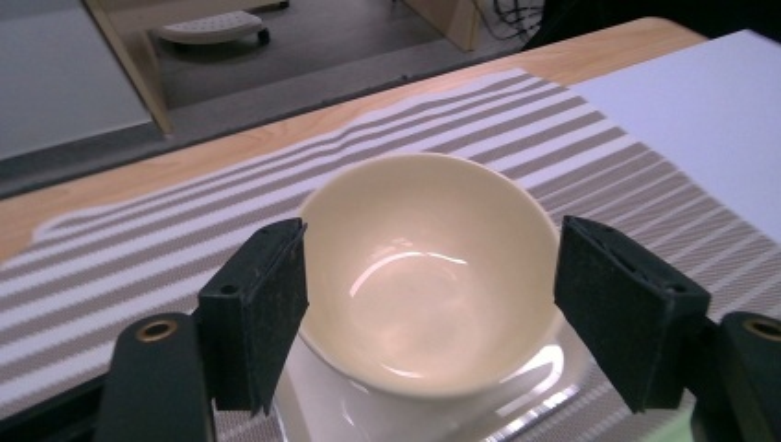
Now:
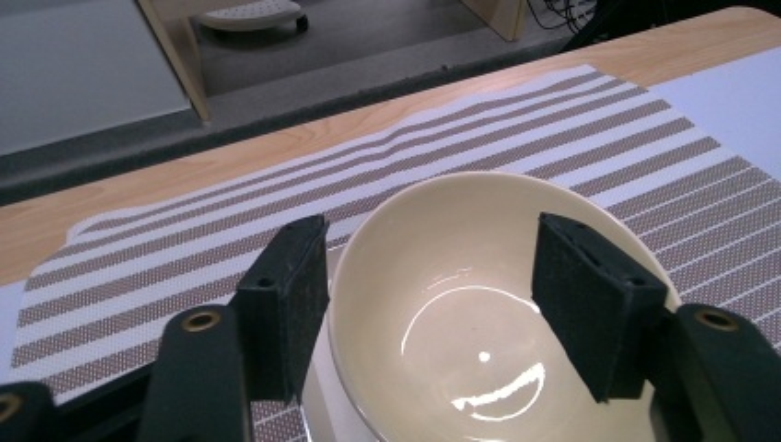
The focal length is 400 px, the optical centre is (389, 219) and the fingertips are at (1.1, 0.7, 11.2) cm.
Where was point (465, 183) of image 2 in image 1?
[403, 164]
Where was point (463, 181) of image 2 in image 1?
[401, 163]
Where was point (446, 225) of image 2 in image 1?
[384, 199]
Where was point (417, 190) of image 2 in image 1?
[358, 171]
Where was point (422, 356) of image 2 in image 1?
[366, 313]
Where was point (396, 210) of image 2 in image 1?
[338, 190]
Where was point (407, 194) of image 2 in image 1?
[349, 174]
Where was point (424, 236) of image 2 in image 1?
[364, 209]
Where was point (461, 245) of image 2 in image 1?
[398, 217]
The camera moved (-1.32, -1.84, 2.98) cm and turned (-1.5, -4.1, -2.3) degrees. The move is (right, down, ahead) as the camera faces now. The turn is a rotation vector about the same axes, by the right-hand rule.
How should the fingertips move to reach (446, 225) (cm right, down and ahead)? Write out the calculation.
Match in image 1: (384, 199)
Lens distortion: small
Corrected for the turn = (384, 199) rotated by (1.5, 4.1, 2.3) degrees = (414, 189)
Parallax in y = 189 - 225 = -36 px
Pixels from centre = 189 - 219 = -30 px
Depth = (focal length · move down - pixels from centre · move ahead) / parallax = (400 · (-1.84) - (-30) · 2.98) / (-36) = (-736 - (-89.4)) / (-36) = -646.6 / (-36) = 18.0 cm
Right of the camera = (x - centre x) · depth / focal length = (446 - 389) · 18.0 / 400 = 2.6 cm
Down from the camera = (y - centre y) · depth / focal length = (225 - 219) · 18.0 / 400 = 0.3 cm
Offset = (right, down, depth) - fingertips = (2.6, 0.3, 18.0) - (1.1, 0.7, 11.2) = (1.5, -0.4, 6.8) cm
Between the fingers? no
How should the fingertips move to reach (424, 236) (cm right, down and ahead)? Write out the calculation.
Match in image 1: (364, 209)
Lens distortion: small
Corrected for the turn = (364, 209) rotated by (1.5, 4.1, 2.3) degrees = (393, 198)
Parallax in y = 198 - 236 = -38 px
Pixels from centre = 198 - 219 = -21 px
Depth = (focal length · move down - pixels from centre · move ahead) / parallax = (400 · (-1.84) - (-21) · 2.98) / (-38) = (-736 - (-62.58)) / (-38) = -673.42 / (-38) = 17.7 cm
Right of the camera = (x - centre x) · depth / focal length = (424 - 389) · 17.7 / 400 = 1.5 cm
Down from the camera = (y - centre y) · depth / focal length = (236 - 219) · 17.7 / 400 = 0.8 cm
Offset = (right, down, depth) - fingertips = (1.5, 0.8, 17.7) - (1.1, 0.7, 11.2) = (0.4, 0.1, 6.5) cm
Between the fingers? no
